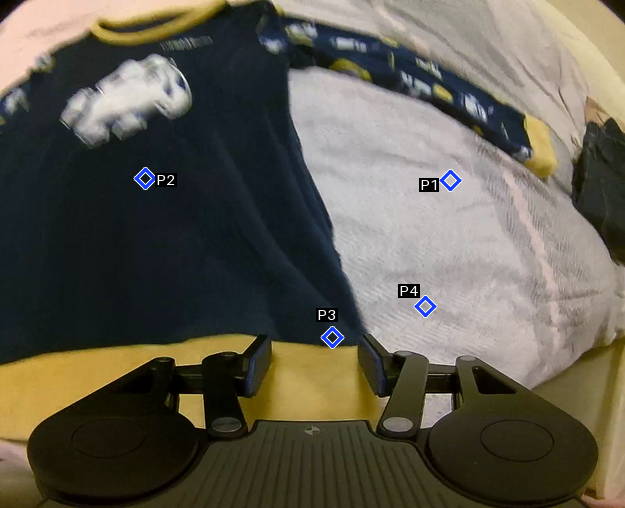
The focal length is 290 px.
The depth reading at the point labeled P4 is 23 cm.
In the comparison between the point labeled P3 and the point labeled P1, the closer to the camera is the point labeled P3.
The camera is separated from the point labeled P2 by 20 cm.
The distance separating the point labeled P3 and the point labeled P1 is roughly 22 cm.
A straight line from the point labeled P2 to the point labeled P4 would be 26 cm long.
